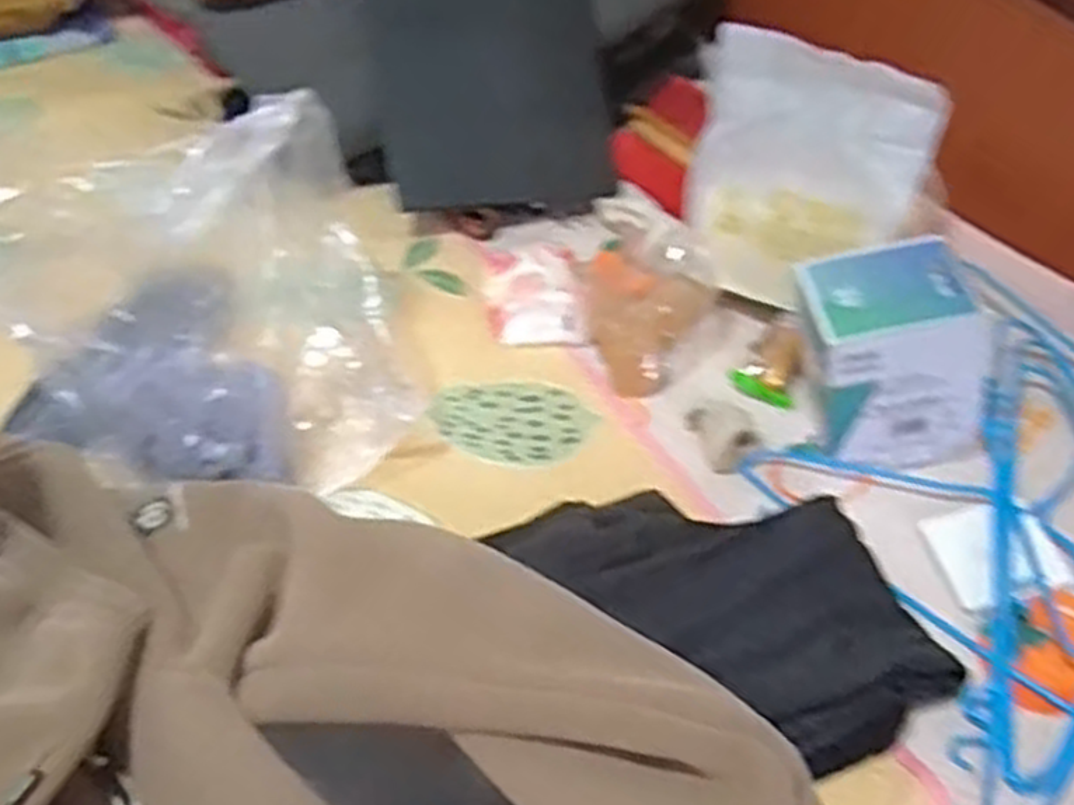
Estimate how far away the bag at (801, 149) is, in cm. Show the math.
Opposite edges: (841, 52), (764, 304)
Actual size ≈ 24.3 cm
Apparent size = √((841 − 764)² + (304 − 52)²) = 264 px
Focal length ≈ 1050 px
Distance from the camera = focal length × actual size ÷ apparent size = 1050 × 24.3 ÷ 264 = 96.6 cm
